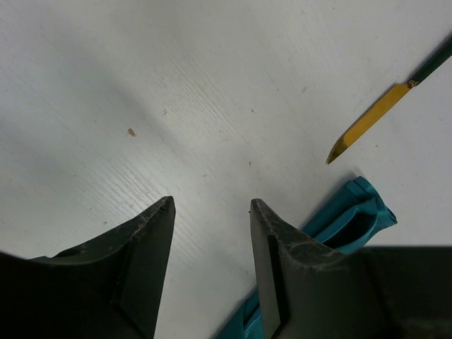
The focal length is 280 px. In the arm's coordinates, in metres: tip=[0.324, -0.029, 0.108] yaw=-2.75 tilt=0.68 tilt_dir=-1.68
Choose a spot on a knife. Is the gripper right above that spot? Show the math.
Knife: pixel (399, 90)
Where the gripper would land: (175, 161)
Offset right in the picture ≈ 0.226 m
Offset up in the picture ≈ 0.056 m
Picture right, in the arm's axes = (cos(yaw), sin(yaw)) = (cos(-2.75), sin(-2.75)) = (-0.924, -0.382)
Picture up, in the arm's axes = (-sin(yaw), cos(yaw)) = (0.382, -0.924)
Move = offset right × picture right + offset up × picture up = 0.226 × (-0.924, -0.382) + 0.056 × (0.382, -0.924) = (-0.187, -0.138) m
New position = tip + move = (0.324, -0.029) + (-0.187, -0.138) = (0.137, -0.167) m
Length of the move = √((-0.187)² + (-0.138)²) = 0.232 m
Lined up (within 0.02 m)? 0.232 ≥ 0.02, so no
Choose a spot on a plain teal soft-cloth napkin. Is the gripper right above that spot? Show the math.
Plain teal soft-cloth napkin: pixel (355, 213)
Where the gripper would land: (175, 161)
Offset right in the picture ≈ 0.172 m
Offset up in the picture ≈ -0.063 m
Picture right, in the arm's axes = (cos(yaw), sin(yaw)) = (cos(-2.75), sin(-2.75)) = (-0.924, -0.382)
Picture up, in the arm's axes = (-sin(yaw), cos(yaw)) = (0.382, -0.924)
Move = offset right × picture right + offset up × picture up = 0.172 × (-0.924, -0.382) + (-0.063) × (0.382, -0.924) = (-0.183, -0.007) m
New position = tip + move = (0.324, -0.029) + (-0.183, -0.007) = (0.141, -0.036) m
Length of the move = √((-0.183)² + (-0.007)²) = 0.183 m
Lined up (within 0.02 m)? 0.183 ≥ 0.02, so no
